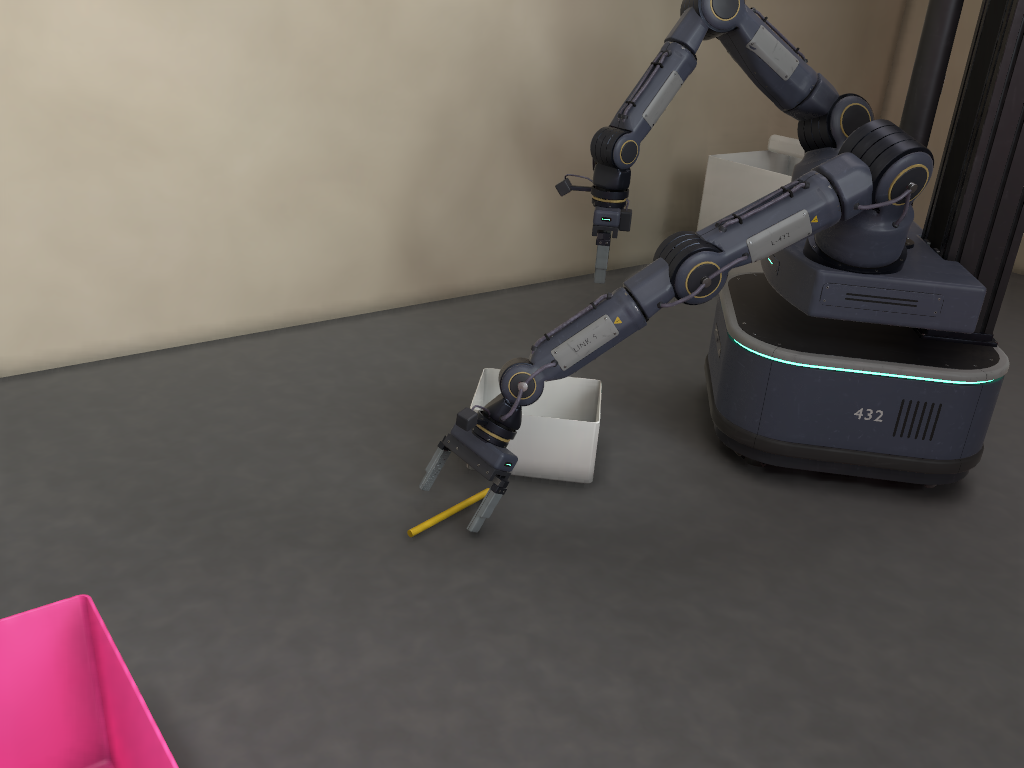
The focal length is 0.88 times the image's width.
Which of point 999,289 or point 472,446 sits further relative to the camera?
point 999,289

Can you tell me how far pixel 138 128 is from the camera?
1.77 meters

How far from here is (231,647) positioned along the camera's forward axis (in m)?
1.14

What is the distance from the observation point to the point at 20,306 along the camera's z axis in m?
1.76

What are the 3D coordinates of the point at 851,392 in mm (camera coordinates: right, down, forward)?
(565, 14, 1517)

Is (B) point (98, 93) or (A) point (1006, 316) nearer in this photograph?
(B) point (98, 93)

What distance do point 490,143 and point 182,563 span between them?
1374mm

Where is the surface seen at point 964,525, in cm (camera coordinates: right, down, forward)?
(76.0, 23.8, 153.1)

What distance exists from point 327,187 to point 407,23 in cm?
40.4

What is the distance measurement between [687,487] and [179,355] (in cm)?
110.0

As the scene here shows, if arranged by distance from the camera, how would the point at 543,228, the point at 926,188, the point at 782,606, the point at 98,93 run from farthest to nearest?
the point at 926,188 → the point at 543,228 → the point at 98,93 → the point at 782,606

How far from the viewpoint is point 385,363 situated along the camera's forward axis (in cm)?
197.5

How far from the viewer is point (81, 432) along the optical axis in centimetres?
160.9

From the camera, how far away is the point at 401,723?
1048 millimetres

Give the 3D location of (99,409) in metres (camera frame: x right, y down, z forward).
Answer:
(-0.766, 0.047, 1.692)

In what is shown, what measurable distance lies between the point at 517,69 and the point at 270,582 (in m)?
1.48

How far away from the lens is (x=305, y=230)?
6.768ft

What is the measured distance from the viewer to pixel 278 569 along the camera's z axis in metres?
1.29

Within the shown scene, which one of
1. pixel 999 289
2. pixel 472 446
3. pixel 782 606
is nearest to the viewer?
pixel 782 606

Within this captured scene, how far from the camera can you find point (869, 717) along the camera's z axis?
3.637 ft

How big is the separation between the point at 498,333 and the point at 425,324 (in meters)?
0.18

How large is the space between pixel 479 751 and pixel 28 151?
53.40 inches

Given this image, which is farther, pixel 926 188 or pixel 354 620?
pixel 926 188
